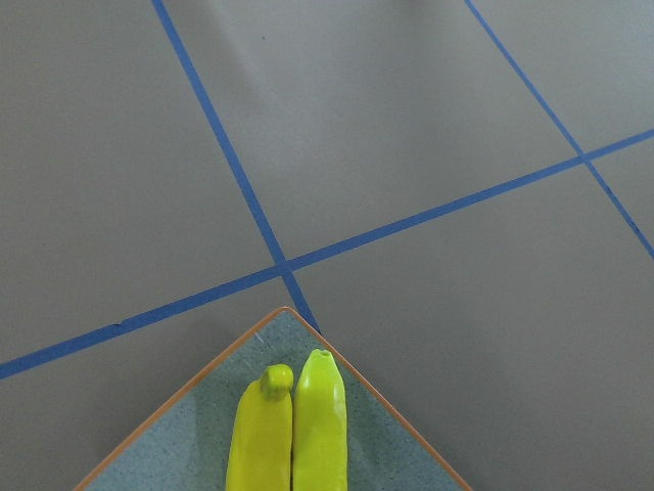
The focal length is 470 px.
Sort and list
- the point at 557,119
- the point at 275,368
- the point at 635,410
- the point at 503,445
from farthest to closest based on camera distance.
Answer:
1. the point at 557,119
2. the point at 635,410
3. the point at 503,445
4. the point at 275,368

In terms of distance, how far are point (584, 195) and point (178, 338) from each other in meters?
0.46

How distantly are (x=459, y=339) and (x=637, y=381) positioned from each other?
19.0 centimetres

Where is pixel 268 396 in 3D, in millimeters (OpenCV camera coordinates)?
(-31, 77, 247)

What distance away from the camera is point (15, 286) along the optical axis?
339 millimetres

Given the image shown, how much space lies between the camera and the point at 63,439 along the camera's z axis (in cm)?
30.9

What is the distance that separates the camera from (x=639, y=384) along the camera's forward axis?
0.45m

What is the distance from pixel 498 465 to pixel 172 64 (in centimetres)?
46.1

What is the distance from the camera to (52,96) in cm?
40.9

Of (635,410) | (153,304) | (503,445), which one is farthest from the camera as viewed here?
(635,410)

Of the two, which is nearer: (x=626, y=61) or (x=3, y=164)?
(x=3, y=164)

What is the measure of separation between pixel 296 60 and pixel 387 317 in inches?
11.33

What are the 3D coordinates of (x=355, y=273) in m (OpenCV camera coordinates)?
(0.025, 0.023, 0.419)

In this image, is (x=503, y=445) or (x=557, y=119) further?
(x=557, y=119)

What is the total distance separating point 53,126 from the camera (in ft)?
1.30

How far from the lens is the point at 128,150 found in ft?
1.34

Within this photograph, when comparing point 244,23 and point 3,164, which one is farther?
point 244,23

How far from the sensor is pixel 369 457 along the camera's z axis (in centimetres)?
31.6

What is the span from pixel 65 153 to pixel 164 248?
115 millimetres

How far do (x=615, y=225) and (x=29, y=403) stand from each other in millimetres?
582

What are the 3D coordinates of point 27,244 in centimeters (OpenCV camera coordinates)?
(-22.4, -0.2, 35.3)

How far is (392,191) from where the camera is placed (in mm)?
467

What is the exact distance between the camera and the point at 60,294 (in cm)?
34.6
